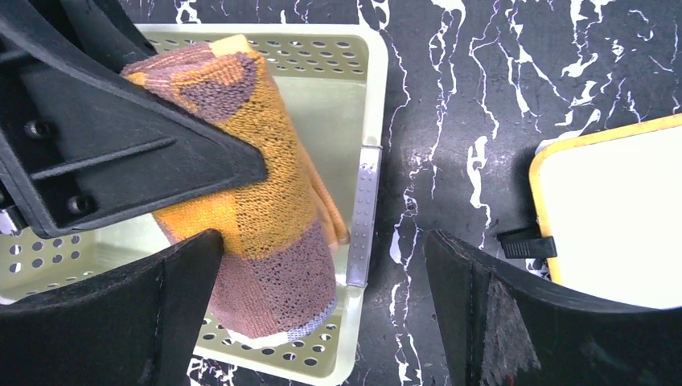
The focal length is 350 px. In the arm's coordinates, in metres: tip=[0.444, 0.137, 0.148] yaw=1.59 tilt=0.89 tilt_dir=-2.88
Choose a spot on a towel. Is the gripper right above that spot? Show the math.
Towel: pixel (276, 217)
Spot straight below the gripper: (342, 227)
Gap right in the picture ≈ -0.016 m
Gap up in the picture ≈ 0.009 m
Picture right, in the arm's axes = (cos(yaw), sin(yaw)) = (cos(1.59), sin(1.59)) = (-0.019, 1.000)
Picture up, in the arm's axes = (-sin(yaw), cos(yaw)) = (-1.000, -0.019)
Move = gap right × picture right + gap up × picture up = -0.016 × (-0.019, 1.000) + 0.009 × (-1.000, -0.019) = (-0.009, -0.016) m
Goal = tip + move = (0.444, 0.137) + (-0.009, -0.016) = (0.435, 0.121) m
Length of the move = √((-0.009)² + (-0.016)²) = 0.018 m
Lined up (within 0.02 m)? 0.018 < 0.02, so yes
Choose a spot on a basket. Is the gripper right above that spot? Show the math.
Basket: pixel (327, 59)
Spot straight below the gripper: (342, 227)
Gap right in the picture ≈ -0.023 m
Gap up in the picture ≈ 0.106 m
Picture right, in the arm's axes = (cos(yaw), sin(yaw)) = (cos(1.59), sin(1.59)) = (-0.019, 1.000)
Picture up, in the arm's axes = (-sin(yaw), cos(yaw)) = (-1.000, -0.019)
Move = gap right × picture right + gap up × picture up = -0.023 × (-0.019, 1.000) + 0.106 × (-1.000, -0.019) = (-0.106, -0.025) m
Goal = tip + move = (0.444, 0.137) + (-0.106, -0.025) = (0.338, 0.112) m
Length of the move = √((-0.106)² + (-0.025)²) = 0.109 m
Lined up (within 0.02 m)? 0.109 ≥ 0.02, so no
